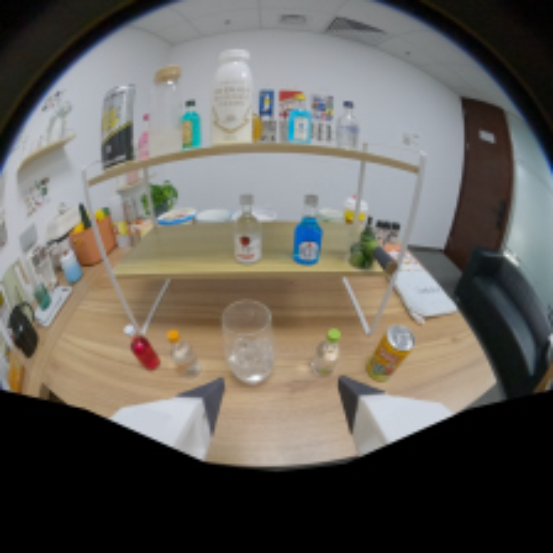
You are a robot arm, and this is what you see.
Of the desk at x=112, y=359 and pixel x=391, y=164, the shallower in depth is pixel x=391, y=164.
Pixel x=107, y=250 appears at a camera distance of 65.4 cm.
The additional distance from the camera to the shelf at x=198, y=265, beyond pixel x=169, y=129, is 11.6 cm.
The range from the camera to the wooden table at x=423, y=383 is 29.3 cm.
The distance from the camera to pixel x=339, y=171 comes out to 184.3 cm.
As far as I can tell, pixel x=188, y=378 is 31.6 cm from the camera.
Measured from the camera, pixel x=275, y=327 is 42.2 cm away.
